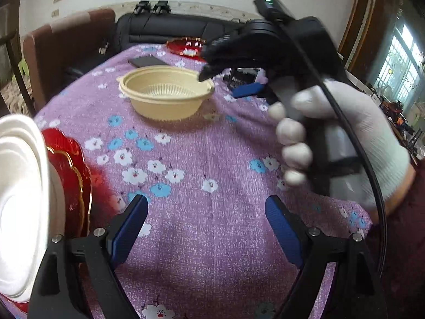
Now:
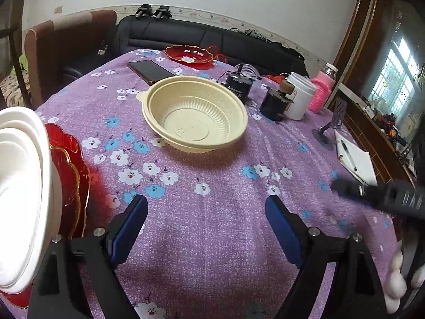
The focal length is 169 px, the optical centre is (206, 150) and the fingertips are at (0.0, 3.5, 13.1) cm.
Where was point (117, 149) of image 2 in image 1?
[120, 148]
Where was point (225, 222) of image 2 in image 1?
[234, 219]
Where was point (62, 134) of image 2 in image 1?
[63, 137]
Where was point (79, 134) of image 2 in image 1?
[82, 136]
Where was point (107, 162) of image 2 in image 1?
[110, 162]
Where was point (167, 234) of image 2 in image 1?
[174, 235]
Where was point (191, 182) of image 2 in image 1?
[198, 178]
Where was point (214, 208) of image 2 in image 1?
[222, 204]
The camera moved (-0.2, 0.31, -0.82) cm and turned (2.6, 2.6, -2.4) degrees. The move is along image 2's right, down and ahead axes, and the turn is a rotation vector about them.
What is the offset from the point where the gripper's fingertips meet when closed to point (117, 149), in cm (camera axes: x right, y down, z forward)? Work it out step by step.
In image 1: (120, 148)
Lens distortion: too large to triangulate
Depth by eye ≈ 19.8 cm
Right of the camera ≈ -11.7 cm
Down from the camera ≈ -0.1 cm
From the fingertips = (right, down, depth) - fingertips = (-11.7, -0.1, 19.8) - (0.0, 3.5, 13.1) = (-11.7, -3.6, 6.7) cm
Would closing now pinch that exact spot? no
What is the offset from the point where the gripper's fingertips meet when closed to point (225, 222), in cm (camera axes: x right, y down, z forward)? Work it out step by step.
In image 1: (234, 219)
Lens distortion: small
With the camera's turn undone = (234, 219) rotated by (-2.6, -2.6, 2.4) degrees = (224, 229)
Shift in y = 229 - 222 = 7 px, too small to triangulate
Depth by eye ≈ 17.1 cm
Right of the camera ≈ 2.1 cm
Down from the camera ≈ 7.8 cm
From the fingertips = (right, down, depth) - fingertips = (2.1, 7.8, 17.1) - (0.0, 3.5, 13.1) = (2.1, 4.3, 4.0) cm
Would closing now pinch that exact spot? no
